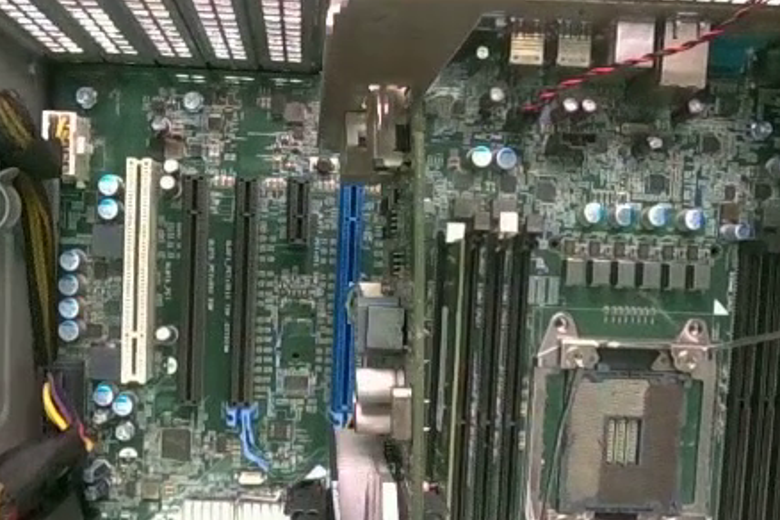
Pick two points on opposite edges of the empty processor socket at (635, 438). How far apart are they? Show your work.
Physical size: about 7.8 cm
Endpoints: (528, 434), (713, 442)
Size in the image = sqrt((713 - 528)^2 + (442 - 434)^2) = 185 px
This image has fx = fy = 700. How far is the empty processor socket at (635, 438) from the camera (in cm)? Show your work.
Distance from the camera = focal length * physical size / size in the image = 700 * 7.8 / 185 = 29.5 cm
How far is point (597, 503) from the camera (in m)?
0.285
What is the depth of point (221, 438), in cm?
28.0
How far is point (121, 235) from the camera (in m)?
0.271
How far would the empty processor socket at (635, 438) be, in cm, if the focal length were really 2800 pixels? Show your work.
Distance from the camera = focal length * physical size / size in the image = 2800 * 7.8 / 185 = 118.1 cm
